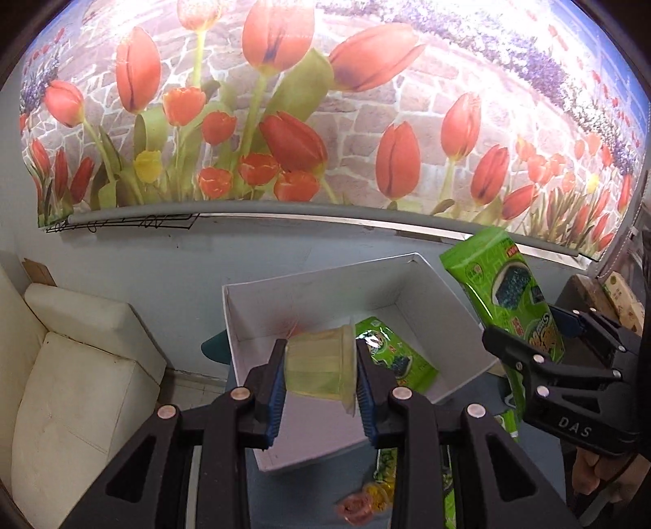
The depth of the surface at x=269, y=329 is 35.6 cm.
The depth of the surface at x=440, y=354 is 34.3 cm.
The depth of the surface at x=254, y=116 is 23.6 cm.
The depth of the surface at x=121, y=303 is 51.0 cm.
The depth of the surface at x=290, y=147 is 26.3 cm.
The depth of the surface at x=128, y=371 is 52.1 cm.
